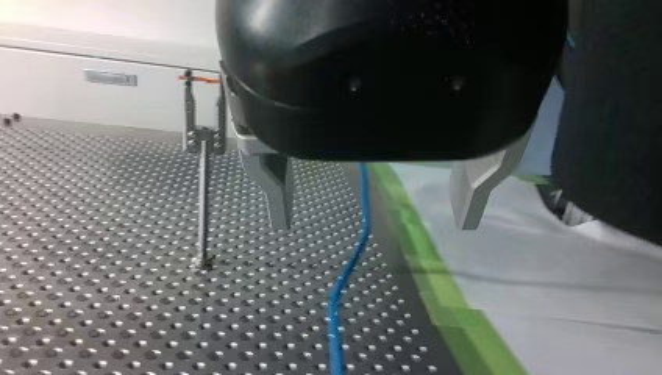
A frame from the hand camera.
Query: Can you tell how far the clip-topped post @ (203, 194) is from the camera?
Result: 0.398 meters.
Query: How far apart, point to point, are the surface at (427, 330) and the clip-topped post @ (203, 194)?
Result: 0.214 meters
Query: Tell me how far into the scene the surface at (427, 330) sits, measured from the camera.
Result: About 0.379 meters.
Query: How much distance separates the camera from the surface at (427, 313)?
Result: That's 0.401 meters.
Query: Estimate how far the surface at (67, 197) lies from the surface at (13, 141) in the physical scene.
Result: About 0.202 meters, straight-line.
